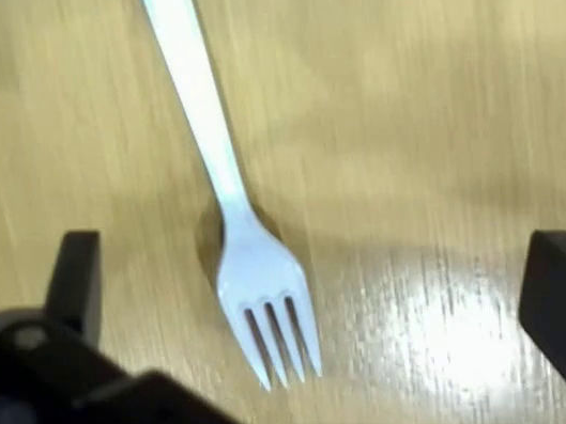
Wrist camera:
The camera's distance to the white fork located at <198, 89> comes out to twenty-two centimetres.
Comparing how far the spot at <64, 135> and the spot at <310, 406> are from the camera, the nearer is the spot at <64, 135>.
The z-distance from the camera to the spot at <440, 197> is twenty-four centimetres.
The range from the camera to the spot at <230, 139> is twenty-two centimetres.
The spot at <445, 97> sits twenty-three centimetres from the camera.
The distance between the lens and the spot at <263, 13> is twenty-two centimetres.
